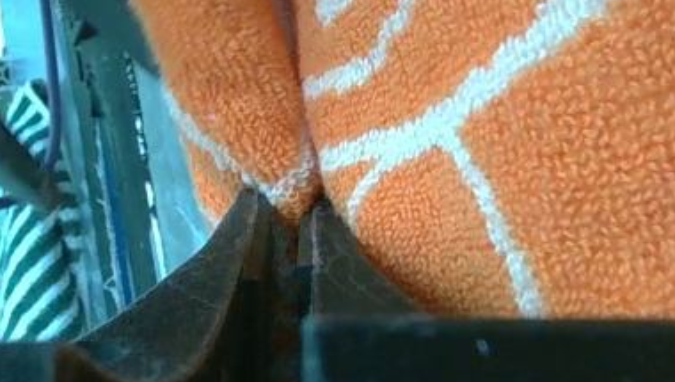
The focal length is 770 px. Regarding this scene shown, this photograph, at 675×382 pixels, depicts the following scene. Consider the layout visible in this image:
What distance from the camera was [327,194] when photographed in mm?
132

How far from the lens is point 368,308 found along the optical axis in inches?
3.47

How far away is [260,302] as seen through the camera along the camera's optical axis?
0.295 ft

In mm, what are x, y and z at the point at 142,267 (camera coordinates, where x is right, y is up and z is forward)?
(-87, -34, 350)

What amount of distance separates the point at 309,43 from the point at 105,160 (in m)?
0.274

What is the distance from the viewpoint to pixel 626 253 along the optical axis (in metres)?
0.076

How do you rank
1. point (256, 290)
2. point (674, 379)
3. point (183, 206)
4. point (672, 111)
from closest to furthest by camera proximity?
point (674, 379), point (672, 111), point (256, 290), point (183, 206)

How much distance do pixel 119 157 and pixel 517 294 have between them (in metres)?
0.302

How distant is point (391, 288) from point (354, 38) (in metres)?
0.040

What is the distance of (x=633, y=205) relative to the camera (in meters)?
0.074

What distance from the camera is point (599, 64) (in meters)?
0.075

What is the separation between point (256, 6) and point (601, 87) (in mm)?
75

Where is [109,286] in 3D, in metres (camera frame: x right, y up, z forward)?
(-0.112, -0.046, 0.382)

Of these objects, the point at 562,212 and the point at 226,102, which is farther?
the point at 226,102

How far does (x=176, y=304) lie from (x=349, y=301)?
20mm

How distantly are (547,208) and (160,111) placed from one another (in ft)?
0.768

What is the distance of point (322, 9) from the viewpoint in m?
0.121

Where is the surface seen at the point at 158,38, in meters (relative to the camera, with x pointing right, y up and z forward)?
(-0.032, 0.028, 0.137)

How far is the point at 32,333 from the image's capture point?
1.500 ft

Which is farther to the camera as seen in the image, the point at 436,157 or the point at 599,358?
the point at 436,157

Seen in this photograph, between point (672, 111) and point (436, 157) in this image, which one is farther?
point (436, 157)

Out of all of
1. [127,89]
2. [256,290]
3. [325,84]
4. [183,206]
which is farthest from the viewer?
[127,89]

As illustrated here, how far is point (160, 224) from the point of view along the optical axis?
318 mm
